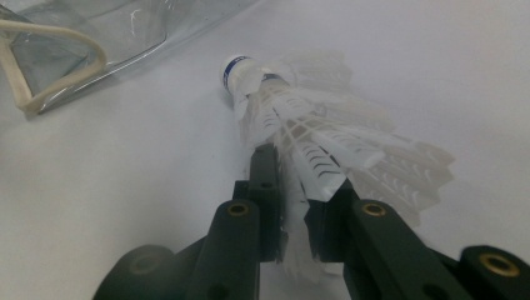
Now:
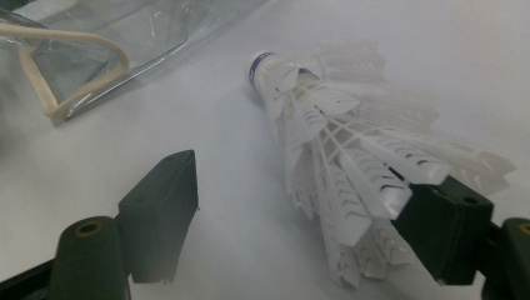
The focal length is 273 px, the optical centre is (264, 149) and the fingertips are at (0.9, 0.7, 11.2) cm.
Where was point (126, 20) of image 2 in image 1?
[107, 17]
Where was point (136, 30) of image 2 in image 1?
[116, 27]
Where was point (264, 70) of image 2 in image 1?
[237, 73]
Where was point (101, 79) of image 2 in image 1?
[78, 74]
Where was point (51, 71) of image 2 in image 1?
[29, 63]
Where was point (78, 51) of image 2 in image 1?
[57, 45]
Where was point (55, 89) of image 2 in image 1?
[31, 81]
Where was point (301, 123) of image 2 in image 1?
[259, 126]
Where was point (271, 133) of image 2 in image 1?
[235, 134]
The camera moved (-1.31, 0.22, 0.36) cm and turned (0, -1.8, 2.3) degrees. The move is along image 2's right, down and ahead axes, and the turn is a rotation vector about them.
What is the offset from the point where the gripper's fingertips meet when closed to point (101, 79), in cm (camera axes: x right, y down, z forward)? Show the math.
In image 1: (78, 74)
Lens distortion: small, but the parallax is too slight for a reliable depth
Depth by eye ≈ 20.2 cm
Right of the camera ≈ -12.2 cm
Down from the camera ≈ -5.3 cm
Offset = (right, down, depth) − fingertips = (-12.2, -5.3, 20.2) − (0.9, 0.7, 11.2) = (-13.1, -6.0, 9.0) cm
Is that point where the fingertips would close? no
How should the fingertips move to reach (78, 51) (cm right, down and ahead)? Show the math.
In image 1: (57, 45)
Lens distortion: small
Corrected for the turn = (57, 45) rotated by (0, 1.8, -2.3) degrees = (66, 55)
Shift in x = 66 − 78 = -12 px
Pixels from centre = 66 − 264 = -198 px
Depth = (focal length × move right − pixels from centre × move ahead) / shift = (273 × (-1.31) − (-198) × 0.36) / (-12) = (-357.63 − (-71.28)) / (-12) = -286.35 / (-12) = 23.9 cm
Right of the camera ≈ -16.5 cm
Down from the camera ≈ -8.7 cm
Offset = (right, down, depth) − fingertips = (-16.5, -8.7, 23.9) − (0.9, 0.7, 11.2) = (-17.4, -9.4, 12.7) cm
Is that point where the fingertips would close? no
